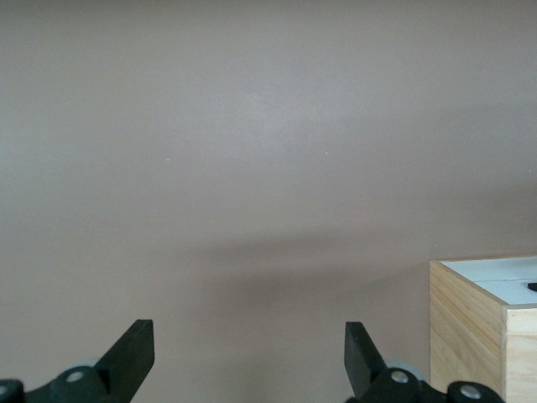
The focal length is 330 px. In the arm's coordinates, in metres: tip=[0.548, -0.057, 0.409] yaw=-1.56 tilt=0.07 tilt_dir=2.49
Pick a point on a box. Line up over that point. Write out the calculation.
Box: pixel (470, 322)
Spot straight below the gripper: (275, 206)
Gap right in the image ≈ 0.278 m
Gap up in the image ≈ -0.153 m
Image right, in the arm's axes = (cos(yaw), sin(yaw)) = (cos(-1.56), sin(-1.56)) = (0.011, -1.000)
Image up, in the arm's axes = (-sin(yaw), cos(yaw)) = (1.000, 0.011)
Move = gap right × image right + gap up × image up = 0.278 × (0.011, -1.000) + (-0.153) × (1.000, 0.011) = (-0.150, -0.280) m
Target = tip + move = (0.548, -0.057) + (-0.150, -0.280) = (0.398, -0.337) m
Length of the move = √((-0.150)² + (-0.280)²) = 0.318 m
Lined up before moving (within 0.02 m)? 0.318 ≥ 0.02, so no
